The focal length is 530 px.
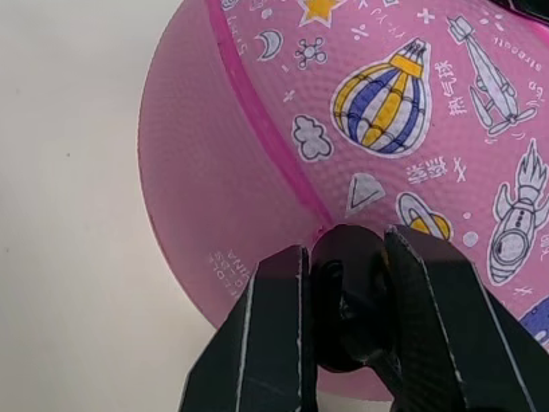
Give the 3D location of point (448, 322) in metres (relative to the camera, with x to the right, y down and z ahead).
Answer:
(0.022, 0.015, 0.066)

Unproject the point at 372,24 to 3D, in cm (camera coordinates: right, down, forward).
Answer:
(1.9, -3.5, 10.2)

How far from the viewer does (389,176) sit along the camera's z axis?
0.325 ft

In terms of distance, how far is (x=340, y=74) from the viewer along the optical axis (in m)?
0.101

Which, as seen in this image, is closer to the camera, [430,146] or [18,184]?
[430,146]

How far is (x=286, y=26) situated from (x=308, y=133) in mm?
23

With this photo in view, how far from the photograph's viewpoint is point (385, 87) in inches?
3.93

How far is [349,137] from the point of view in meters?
0.100

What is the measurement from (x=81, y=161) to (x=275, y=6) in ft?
0.562

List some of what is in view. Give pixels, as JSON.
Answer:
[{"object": "needle", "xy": [351, 313]}]

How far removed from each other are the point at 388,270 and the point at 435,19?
0.053 meters

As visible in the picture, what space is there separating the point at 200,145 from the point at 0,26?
0.720 ft

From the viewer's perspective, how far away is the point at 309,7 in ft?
0.347

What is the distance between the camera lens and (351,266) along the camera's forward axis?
0.088 metres

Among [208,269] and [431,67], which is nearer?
[431,67]

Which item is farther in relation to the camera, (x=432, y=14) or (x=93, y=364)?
(x=93, y=364)

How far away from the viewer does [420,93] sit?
100 millimetres

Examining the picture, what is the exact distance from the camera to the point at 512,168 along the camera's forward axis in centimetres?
10.5
